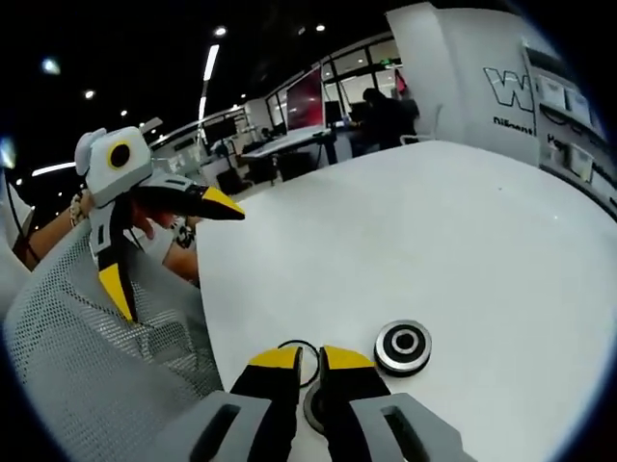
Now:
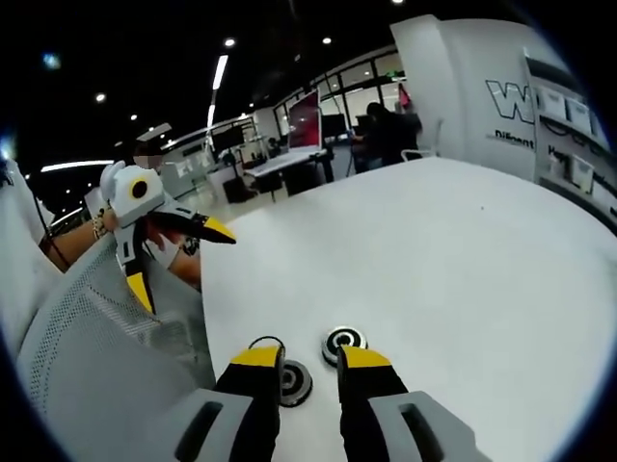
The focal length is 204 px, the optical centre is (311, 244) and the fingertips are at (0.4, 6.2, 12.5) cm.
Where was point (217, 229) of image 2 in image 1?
[219, 201]
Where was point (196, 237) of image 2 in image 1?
[191, 220]
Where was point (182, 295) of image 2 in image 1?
[178, 293]
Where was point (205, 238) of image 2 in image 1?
[205, 215]
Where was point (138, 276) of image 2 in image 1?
[113, 268]
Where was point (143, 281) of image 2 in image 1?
[118, 273]
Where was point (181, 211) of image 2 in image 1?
[173, 183]
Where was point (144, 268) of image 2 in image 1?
[123, 258]
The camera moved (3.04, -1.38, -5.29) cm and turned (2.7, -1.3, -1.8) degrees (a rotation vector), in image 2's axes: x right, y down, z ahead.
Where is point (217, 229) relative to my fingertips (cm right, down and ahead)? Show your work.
Match in image 1: (219, 201)
Lens distortion: small
With the camera's turn undone = (219, 201) rotated by (-2.7, 1.3, 1.8) degrees = (227, 209)
Parallax in y = 209 - 229 = -20 px
Pixels from centre = 209 - 244 = -35 px
Depth = (focal length × move down - pixels from centre × move ahead) / parallax = (204 × (-1.38) - (-35) × (-5.29)) / (-20) = (-281.52 - 185.15) / (-20) = -466.67 / (-20) = 23.3 cm
Right of the camera ≈ -11.6 cm
Down from the camera ≈ -1.9 cm
Offset = (right, down, depth) - fingertips = (-11.6, -1.9, 23.3) - (0.4, 6.2, 12.5) = (-12.0, -8.1, 10.8) cm
Between the fingers? no
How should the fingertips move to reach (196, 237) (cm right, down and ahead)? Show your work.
Match in image 1: (191, 220)
Lens distortion: too large to triangulate
Depth by eye ≈ 24.0 cm
Right of the camera ≈ -15.2 cm
Down from the camera ≈ -1.0 cm
Offset = (right, down, depth) - fingertips = (-15.2, -1.0, 24.0) - (0.4, 6.2, 12.5) = (-15.6, -7.2, 11.5) cm
Between the fingers? no
